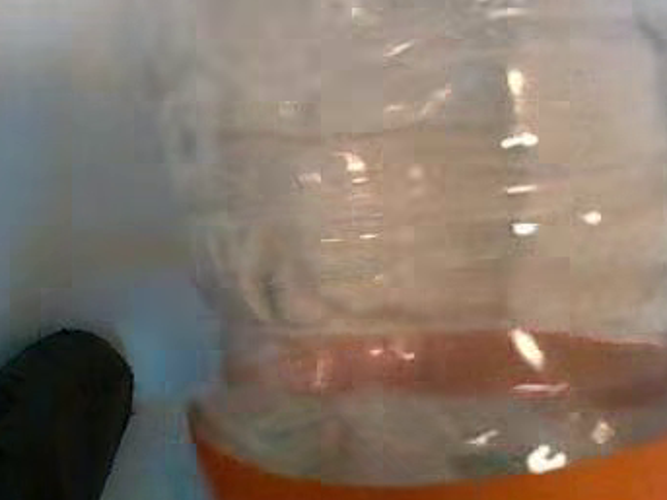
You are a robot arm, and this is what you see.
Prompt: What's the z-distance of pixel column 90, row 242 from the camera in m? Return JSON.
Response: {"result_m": 0.094}

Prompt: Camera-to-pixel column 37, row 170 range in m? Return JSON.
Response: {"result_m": 0.093}

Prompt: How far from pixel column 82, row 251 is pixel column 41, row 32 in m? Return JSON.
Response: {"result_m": 0.026}

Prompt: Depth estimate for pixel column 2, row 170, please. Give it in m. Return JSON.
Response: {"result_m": 0.093}

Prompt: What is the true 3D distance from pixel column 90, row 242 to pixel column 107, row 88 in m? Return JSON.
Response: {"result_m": 0.018}

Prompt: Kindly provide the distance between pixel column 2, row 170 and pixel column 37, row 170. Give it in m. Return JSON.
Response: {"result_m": 0.004}

